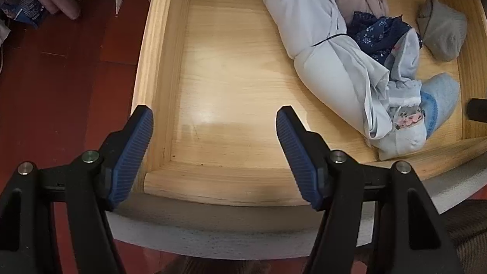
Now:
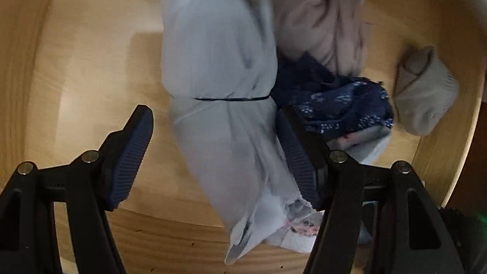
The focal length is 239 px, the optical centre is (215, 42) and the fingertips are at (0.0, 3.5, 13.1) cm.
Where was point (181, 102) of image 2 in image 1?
[303, 53]
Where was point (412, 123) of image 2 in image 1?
[442, 51]
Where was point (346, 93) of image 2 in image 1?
[383, 21]
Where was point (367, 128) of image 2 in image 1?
[401, 36]
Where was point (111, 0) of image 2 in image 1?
[230, 17]
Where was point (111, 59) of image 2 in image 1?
[240, 51]
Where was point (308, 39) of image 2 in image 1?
[353, 4]
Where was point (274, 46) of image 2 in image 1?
[338, 9]
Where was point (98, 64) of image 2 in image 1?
[233, 57]
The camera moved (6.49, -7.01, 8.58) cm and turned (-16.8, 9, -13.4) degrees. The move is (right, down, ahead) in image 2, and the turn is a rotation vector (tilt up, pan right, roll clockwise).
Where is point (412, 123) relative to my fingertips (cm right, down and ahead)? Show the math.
Same point in image 1: (442, 51)
Lens distortion: large, but it mostly cancels out here
Without the rotation = (442, 51) rotated by (16.8, -9, 13.4) degrees = (380, 26)
Shift in y = 26 − 123 = -97 px
Pixels from centre = 26 − 42 = -16 px
Depth = (focal length × move down − pixels from centre × move ahead) / shift = (239 × (-7.01) − (-16) × 8.58) / (-97) = (-1675.39 − (-137.28)) / (-97) = -1538.11 / (-97) = 15.9 cm
Right of the camera ≈ 18.8 cm
Down from the camera ≈ 7.7 cm
Offset = (right, down, depth) − fingertips = (18.8, 7.7, 15.9) − (0.0, 3.5, 13.1) = (18.8, 4.2, 2.8) cm
Between the fingers? no
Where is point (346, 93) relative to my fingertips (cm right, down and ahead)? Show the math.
Same point in image 1: (383, 21)
Lens distortion: large, but it mostly cancels out here
Without the rotation = (383, 21) rotated by (16.8, -9, 13.4) degrees = (346, -13)
Shift in y = -13 − 93 = -106 px
Pixels from centre = -13 − 42 = -55 px
Depth = (focal length × move down − pixels from centre × move ahead) / shift = (239 × (-7.01) − (-55) × 8.58) / (-106) = (-1675.39 − (-471.9)) / (-106) = -1203.49 / (-106) = 11.4 cm
Right of the camera ≈ 7.1 cm
Down from the camera ≈ 2.7 cm
Offset = (right, down, depth) − fingertips = (7.1, 2.7, 11.4) − (0.0, 3.5, 13.1) = (7.1, -0.8, -1.7) cm
Between the fingers? no
